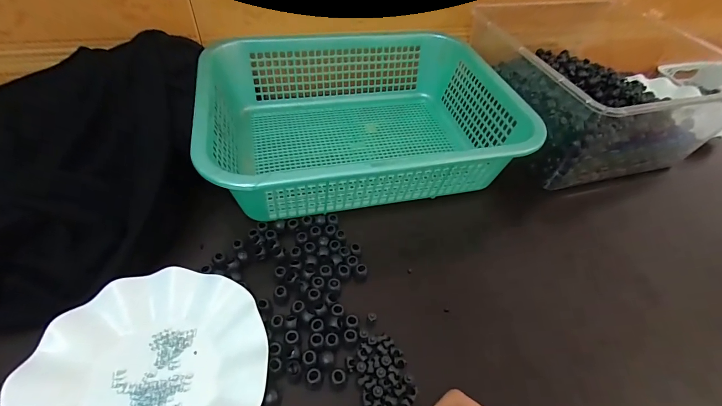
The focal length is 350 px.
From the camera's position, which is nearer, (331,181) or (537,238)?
(331,181)

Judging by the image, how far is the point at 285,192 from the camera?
0.363 metres

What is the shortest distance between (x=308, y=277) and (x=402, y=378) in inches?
5.10

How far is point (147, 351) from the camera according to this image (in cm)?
30.2

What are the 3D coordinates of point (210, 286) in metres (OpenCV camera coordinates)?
(-0.143, 0.080, 0.334)

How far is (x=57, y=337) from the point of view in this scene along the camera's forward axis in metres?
0.292

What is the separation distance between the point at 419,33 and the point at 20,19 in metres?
0.534

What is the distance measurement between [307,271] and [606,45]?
75.1cm

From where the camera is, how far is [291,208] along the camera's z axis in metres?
0.390

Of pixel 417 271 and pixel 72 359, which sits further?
pixel 417 271

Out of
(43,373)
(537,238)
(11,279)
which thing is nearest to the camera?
(43,373)

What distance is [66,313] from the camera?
30.2cm

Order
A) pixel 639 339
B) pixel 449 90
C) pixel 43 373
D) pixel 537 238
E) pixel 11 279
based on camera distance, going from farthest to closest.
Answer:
pixel 449 90, pixel 537 238, pixel 639 339, pixel 11 279, pixel 43 373

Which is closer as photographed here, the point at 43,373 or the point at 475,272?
the point at 43,373

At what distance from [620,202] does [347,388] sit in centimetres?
42.7

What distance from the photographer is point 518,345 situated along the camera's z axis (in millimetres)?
343

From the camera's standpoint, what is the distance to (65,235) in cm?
32.6

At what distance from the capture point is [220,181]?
12.36 inches

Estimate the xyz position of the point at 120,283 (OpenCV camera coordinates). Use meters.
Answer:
(-0.224, 0.075, 0.326)

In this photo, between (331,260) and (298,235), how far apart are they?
0.049 m

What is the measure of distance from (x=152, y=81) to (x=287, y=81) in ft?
0.649

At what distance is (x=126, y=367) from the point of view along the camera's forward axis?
29.5cm

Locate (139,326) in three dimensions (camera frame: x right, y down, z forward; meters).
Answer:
(-0.198, 0.111, 0.313)
